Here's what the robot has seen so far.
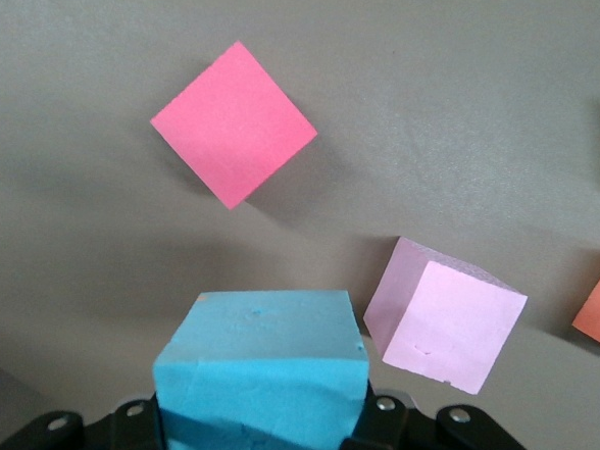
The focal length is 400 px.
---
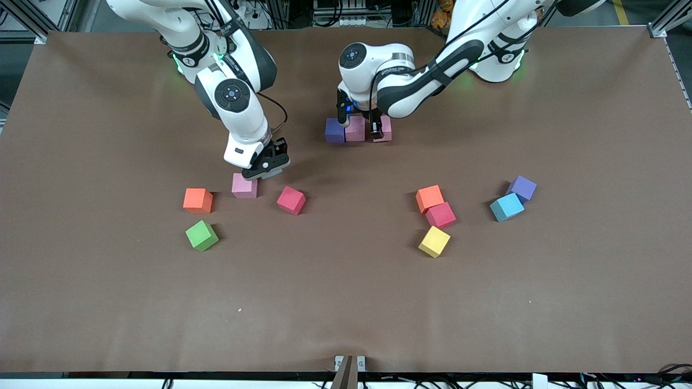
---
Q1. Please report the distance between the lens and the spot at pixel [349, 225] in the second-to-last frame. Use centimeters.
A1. 26.4 cm

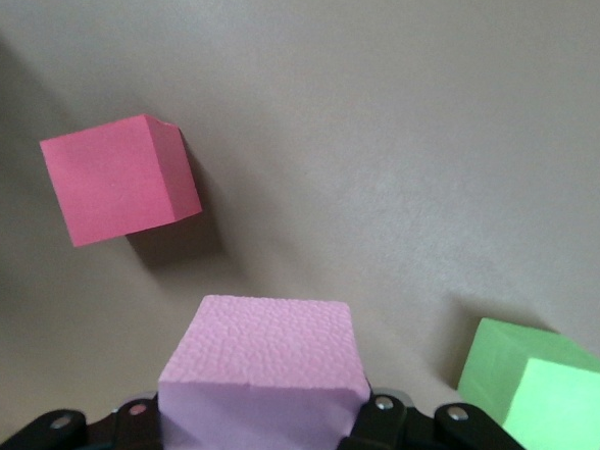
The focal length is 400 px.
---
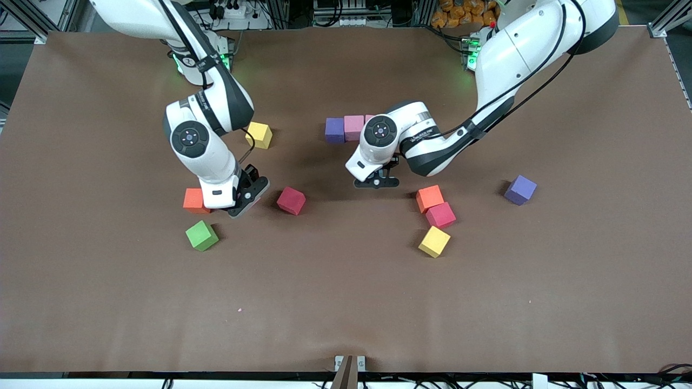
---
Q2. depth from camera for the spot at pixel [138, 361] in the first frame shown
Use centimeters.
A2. 27.6 cm

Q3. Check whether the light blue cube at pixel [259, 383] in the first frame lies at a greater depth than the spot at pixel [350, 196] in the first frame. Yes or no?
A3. no

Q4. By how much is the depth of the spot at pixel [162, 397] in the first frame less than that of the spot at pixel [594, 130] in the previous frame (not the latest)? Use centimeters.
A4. 14.6 cm

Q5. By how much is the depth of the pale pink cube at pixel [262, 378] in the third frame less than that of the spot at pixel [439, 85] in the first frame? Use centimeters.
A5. 13.1 cm

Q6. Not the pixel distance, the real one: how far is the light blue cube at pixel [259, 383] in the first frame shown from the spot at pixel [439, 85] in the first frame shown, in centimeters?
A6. 21.6 cm

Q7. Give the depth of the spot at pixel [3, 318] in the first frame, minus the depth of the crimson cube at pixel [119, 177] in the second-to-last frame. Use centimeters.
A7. 6.0 cm

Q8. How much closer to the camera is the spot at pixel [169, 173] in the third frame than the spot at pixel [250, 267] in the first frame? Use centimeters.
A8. 4.6 cm

